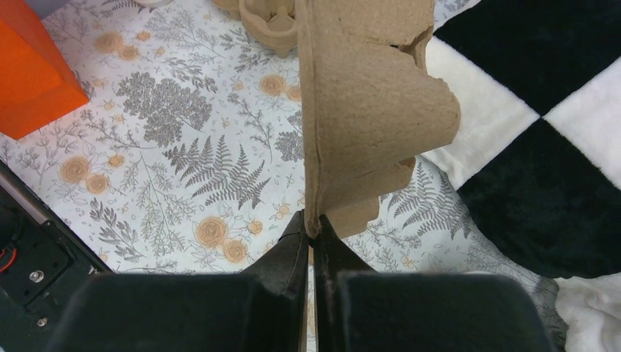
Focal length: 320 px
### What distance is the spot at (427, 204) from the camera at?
It's 43.5 cm away.

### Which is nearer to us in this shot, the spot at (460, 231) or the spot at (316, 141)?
The closer one is the spot at (316, 141).

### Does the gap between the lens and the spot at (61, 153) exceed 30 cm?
yep

